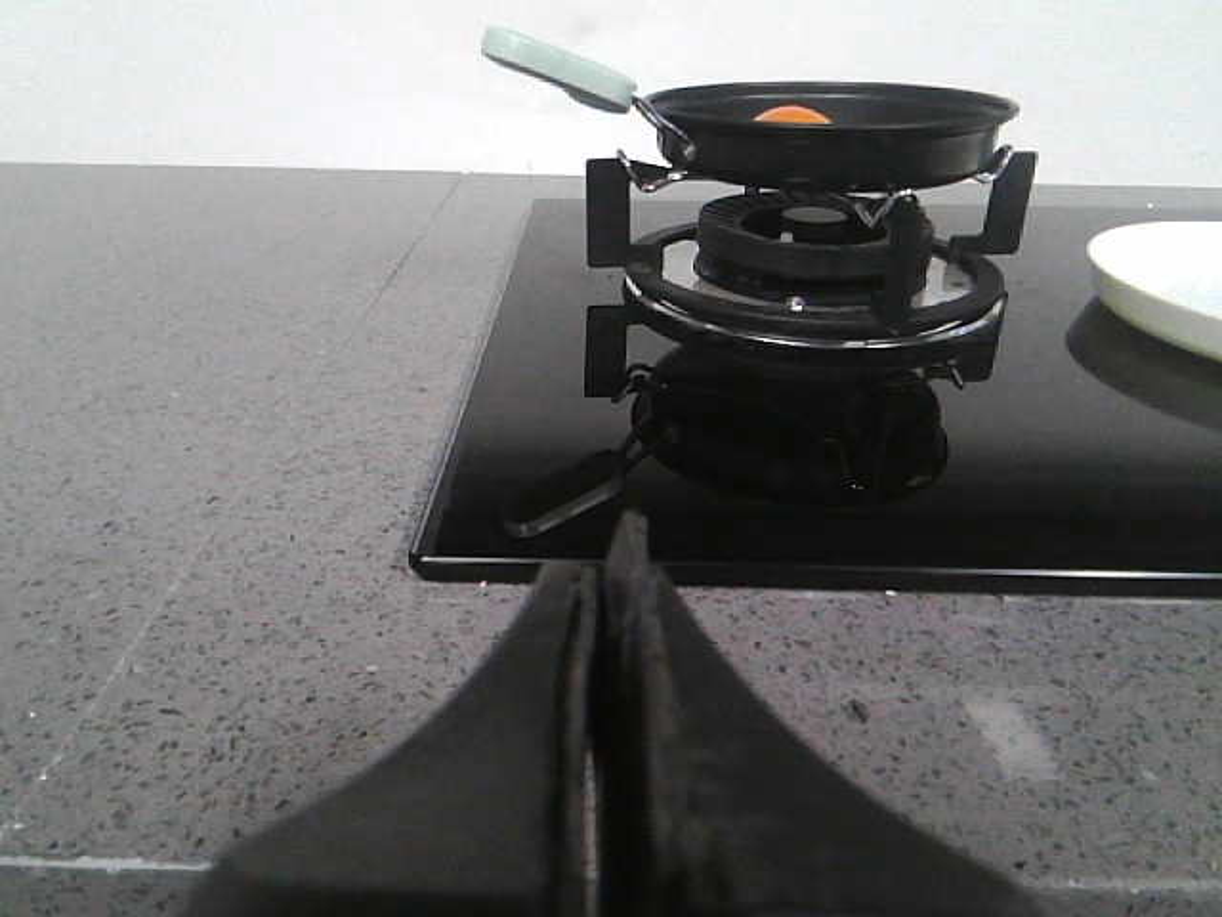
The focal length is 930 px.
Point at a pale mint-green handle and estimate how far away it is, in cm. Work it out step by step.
Position in the image: (558, 65)
Edge pixels: (484, 38), (633, 102)
Apparent size = sqrt((633 - 484)**2 + (102 - 38)**2) = 162 px
Real size ~ 6.3 cm
Depth = focal length * real size / apparent size = 930 * 6.3 / 162 = 36.2 cm
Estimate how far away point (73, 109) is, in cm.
68.2
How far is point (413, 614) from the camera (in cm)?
23.4
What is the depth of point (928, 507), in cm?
27.9
